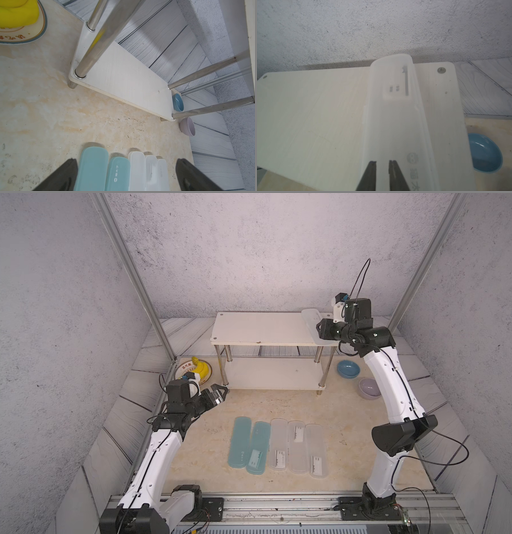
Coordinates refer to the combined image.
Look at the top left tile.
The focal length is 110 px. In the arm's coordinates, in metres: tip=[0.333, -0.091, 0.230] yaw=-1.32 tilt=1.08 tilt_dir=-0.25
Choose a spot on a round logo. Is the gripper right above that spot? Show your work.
Round logo: pixel (115, 179)
Going straight down, the gripper lands at: (60, 156)
Offset right in the picture ≈ 0.145 m
Offset up in the picture ≈ -0.057 m
Picture right, in the arm's axes = (cos(yaw), sin(yaw)) = (cos(-1.32), sin(-1.32)) = (0.248, -0.969)
Picture up, in the arm's axes = (-sin(yaw), cos(yaw)) = (0.969, 0.248)
Move = offset right × picture right + offset up × picture up = 0.145 × (0.248, -0.969) + (-0.057) × (0.969, 0.248) = (-0.019, -0.155) m
Target = tip + move = (0.333, -0.091) + (-0.019, -0.155) = (0.314, -0.246) m
Distance to move = √((-0.019)² + (-0.155)²) = 0.156 m
Lined up (within 0.02 m)? 0.156 ≥ 0.02, so no
